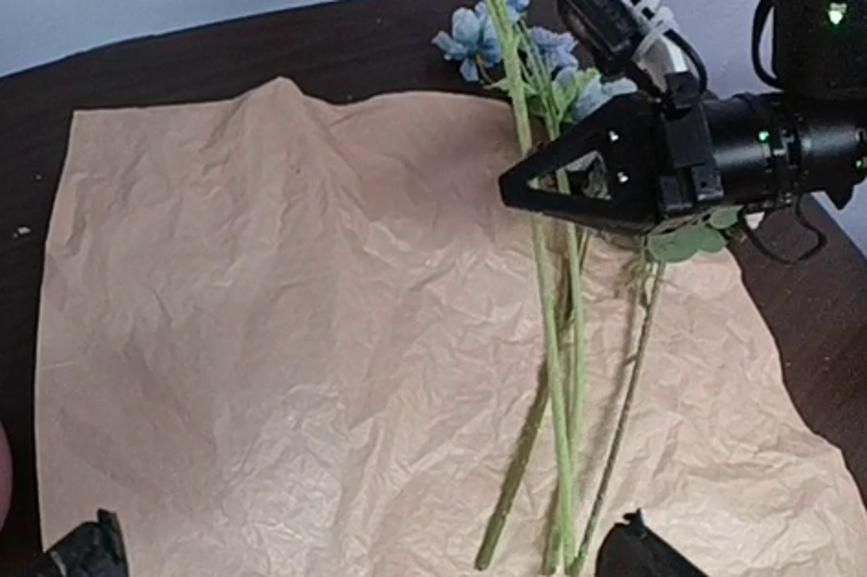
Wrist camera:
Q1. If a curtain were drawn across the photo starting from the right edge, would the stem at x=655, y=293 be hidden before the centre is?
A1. yes

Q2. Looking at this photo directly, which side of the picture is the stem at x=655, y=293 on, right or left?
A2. right

